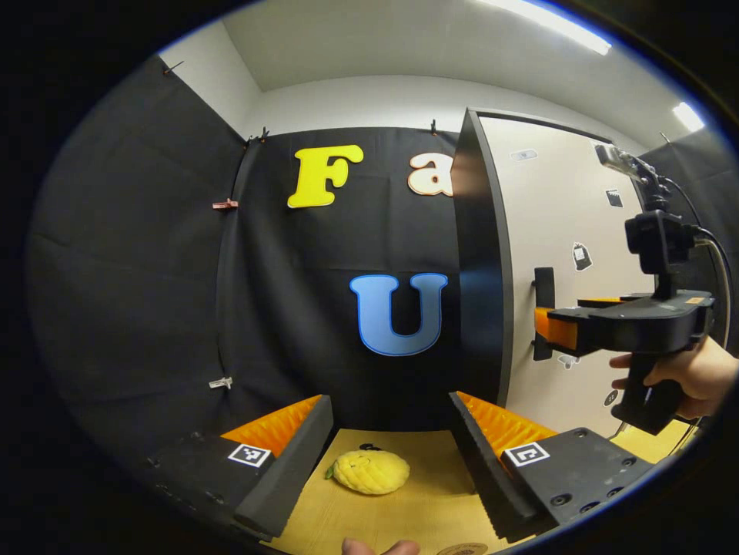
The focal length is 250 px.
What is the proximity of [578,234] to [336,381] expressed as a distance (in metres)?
0.856

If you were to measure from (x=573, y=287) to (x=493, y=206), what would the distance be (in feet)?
0.672

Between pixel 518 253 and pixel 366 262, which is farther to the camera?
pixel 366 262

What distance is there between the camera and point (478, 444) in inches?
2.94

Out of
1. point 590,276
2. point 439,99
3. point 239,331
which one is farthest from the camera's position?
point 439,99

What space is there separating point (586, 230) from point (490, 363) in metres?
0.321

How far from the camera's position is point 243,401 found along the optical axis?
29.69 inches

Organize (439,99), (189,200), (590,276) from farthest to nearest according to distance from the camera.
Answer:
(439,99) → (189,200) → (590,276)

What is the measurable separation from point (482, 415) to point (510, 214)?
33.7cm

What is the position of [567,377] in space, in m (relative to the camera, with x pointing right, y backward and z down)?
(0.338, -0.288, 0.197)

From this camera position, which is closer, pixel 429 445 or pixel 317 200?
pixel 429 445

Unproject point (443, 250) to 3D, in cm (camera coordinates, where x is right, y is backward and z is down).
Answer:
(25.6, -82.9, -10.7)

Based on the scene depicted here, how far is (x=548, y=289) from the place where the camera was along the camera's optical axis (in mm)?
283

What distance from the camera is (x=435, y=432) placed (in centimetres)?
73.9

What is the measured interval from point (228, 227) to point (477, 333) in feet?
3.013

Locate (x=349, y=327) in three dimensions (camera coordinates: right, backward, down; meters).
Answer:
(-0.071, -0.815, 0.190)

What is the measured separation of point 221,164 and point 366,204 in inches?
24.71

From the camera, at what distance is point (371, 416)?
78.7 centimetres

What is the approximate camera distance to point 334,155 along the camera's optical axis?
883mm

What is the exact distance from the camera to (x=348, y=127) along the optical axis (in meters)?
0.904

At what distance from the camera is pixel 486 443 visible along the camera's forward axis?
74 millimetres

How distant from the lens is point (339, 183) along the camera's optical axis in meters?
0.872
